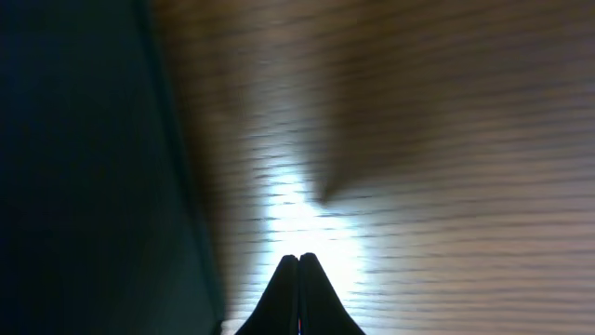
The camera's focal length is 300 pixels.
Q1. So how far is the surface at [490, 94] from the surface at [194, 268]?
(1) 6 cm (2) 12 cm
A1. 2

Q2. Checking: how far is the surface at [165, 258] from the surface at [249, 230]?
(1) 5 cm (2) 3 cm
A2. 2

Q3. does the surface at [487, 316] exceed 20 cm in distance from the camera
(1) Yes (2) No
A3. 2

Q4. Tell me how far into the scene the surface at [165, 258] sits, measured from the camera.
(1) 3 cm (2) 10 cm (3) 6 cm
A4. 2

Q5. Figure out whether the surface at [249, 230] or the surface at [490, 94] is nearer the camera.
(1) the surface at [490, 94] (2) the surface at [249, 230]
A5. 1

